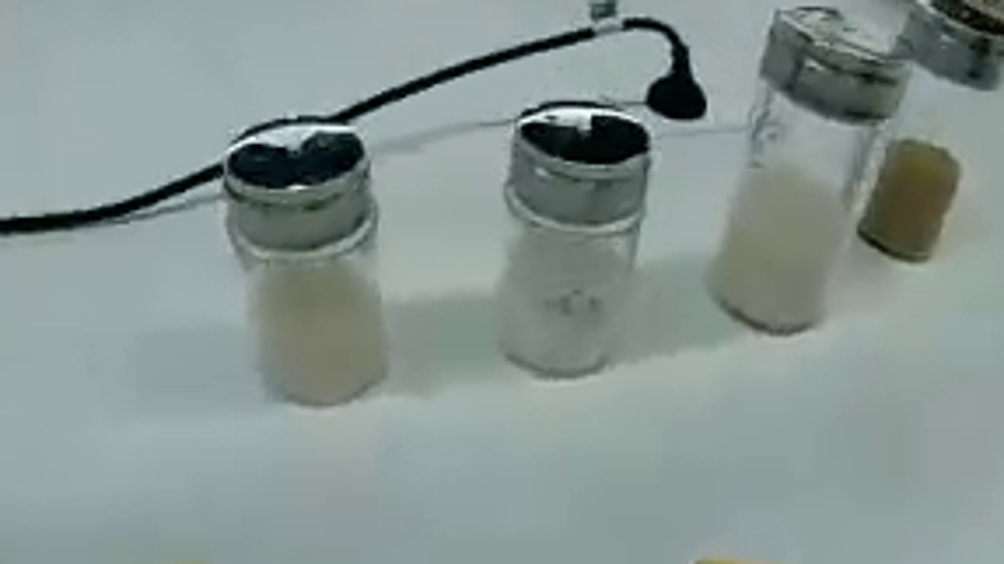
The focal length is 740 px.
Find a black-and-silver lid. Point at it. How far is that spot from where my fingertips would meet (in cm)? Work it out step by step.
Where the fingertips would meet: at (446, 537), depth ≈ 12.4 cm
Black-and-silver lid: at (582, 155), depth ≈ 21.2 cm
Forward = object depth − fingertip depth = 21.2 − 12.4 = 8.8 cm
Right of the fingertips ≈ 3.8 cm
Down from the fingertips ≈ -7.9 cm
Distance = √(forward² + right² + down²) = √(8.8² + 3.8² + (-7.9)²) = 12.4 cm
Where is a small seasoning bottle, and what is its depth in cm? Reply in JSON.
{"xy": [830, 92], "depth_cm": 21.6}
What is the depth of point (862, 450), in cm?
23.0
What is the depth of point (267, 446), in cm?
23.2
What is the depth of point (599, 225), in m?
0.221
